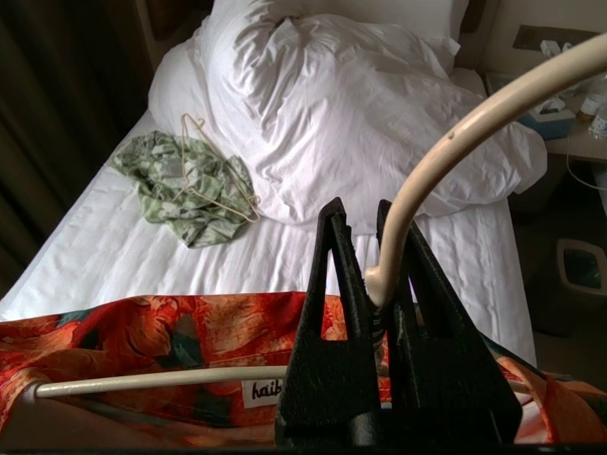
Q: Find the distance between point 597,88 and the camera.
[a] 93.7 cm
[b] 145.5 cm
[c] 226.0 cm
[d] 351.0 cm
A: [b]
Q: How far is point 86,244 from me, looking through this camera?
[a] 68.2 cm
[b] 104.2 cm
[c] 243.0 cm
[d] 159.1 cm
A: [b]
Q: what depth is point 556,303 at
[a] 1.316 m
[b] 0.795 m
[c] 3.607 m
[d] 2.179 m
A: [a]
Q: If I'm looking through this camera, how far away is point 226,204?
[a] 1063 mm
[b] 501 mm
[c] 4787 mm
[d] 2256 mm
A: [a]
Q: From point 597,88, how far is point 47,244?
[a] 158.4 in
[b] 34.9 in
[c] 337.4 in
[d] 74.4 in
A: [d]
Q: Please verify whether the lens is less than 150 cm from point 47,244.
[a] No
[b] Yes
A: [b]
